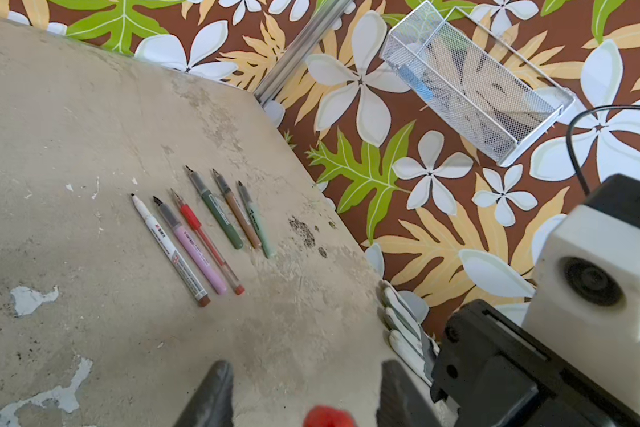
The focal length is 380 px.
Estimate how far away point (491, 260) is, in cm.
67.4
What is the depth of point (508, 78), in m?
0.662
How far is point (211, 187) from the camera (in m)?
0.510
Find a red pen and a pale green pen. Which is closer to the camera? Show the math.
Red pen: pixel (184, 209), depth: about 43.2 cm
Pale green pen: pixel (248, 202), depth: about 53.6 cm
Comparison: 43.2 < 53.6
Answer: red pen
